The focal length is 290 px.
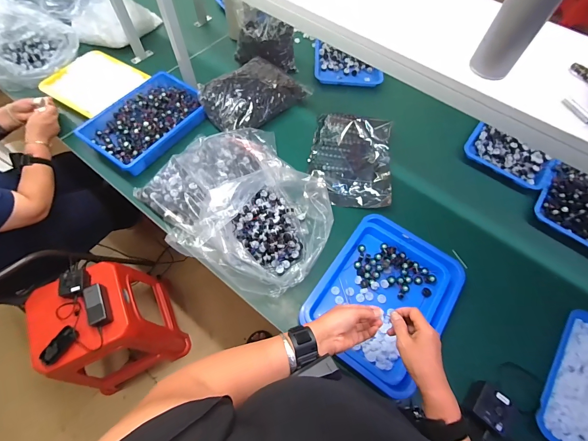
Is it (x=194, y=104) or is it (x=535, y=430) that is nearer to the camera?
(x=535, y=430)

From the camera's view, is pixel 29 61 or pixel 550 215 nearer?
pixel 550 215

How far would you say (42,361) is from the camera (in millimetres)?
891

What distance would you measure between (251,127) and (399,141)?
1.730 ft

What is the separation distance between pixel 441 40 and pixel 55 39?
4.502ft

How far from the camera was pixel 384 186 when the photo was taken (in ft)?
2.906

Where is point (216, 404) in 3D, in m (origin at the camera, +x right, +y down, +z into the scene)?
(-0.073, 0.175, 0.278)

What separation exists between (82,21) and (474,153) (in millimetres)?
1505

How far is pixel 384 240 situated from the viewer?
807 mm

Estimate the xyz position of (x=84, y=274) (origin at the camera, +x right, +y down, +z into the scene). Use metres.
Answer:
(-0.716, 0.186, 1.001)

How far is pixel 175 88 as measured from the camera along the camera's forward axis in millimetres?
1001

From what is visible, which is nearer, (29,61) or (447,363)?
(447,363)

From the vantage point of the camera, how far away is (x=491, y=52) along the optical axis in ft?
1.571

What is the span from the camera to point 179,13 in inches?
47.97

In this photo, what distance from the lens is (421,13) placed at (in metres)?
0.690

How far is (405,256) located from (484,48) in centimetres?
48.4

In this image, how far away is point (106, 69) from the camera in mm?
1076

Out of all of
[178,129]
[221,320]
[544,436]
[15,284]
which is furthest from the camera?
[221,320]

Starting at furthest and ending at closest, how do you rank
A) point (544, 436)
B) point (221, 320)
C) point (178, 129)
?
1. point (221, 320)
2. point (178, 129)
3. point (544, 436)

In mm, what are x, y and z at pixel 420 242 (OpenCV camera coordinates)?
(344, 61, 797)

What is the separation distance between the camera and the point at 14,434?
45.84 inches

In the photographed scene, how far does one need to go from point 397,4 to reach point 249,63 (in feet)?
1.674

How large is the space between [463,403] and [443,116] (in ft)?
2.701
